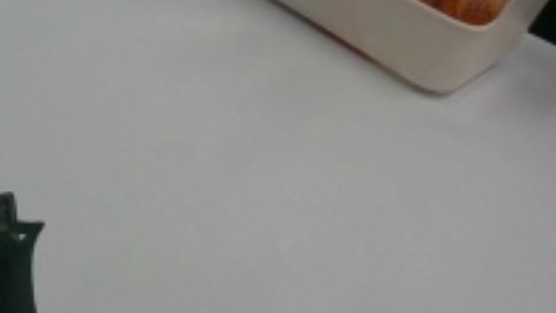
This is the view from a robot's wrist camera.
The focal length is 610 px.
How far from the camera would you say the bin at column 382, row 1 is?
368 mm.
How far from the camera would you say point column 337, row 18 is?
395 mm.
How far from the camera would you say point column 4, row 173 is?
227 mm.
How far from the camera would you say point column 176, row 215 is?
236 mm.
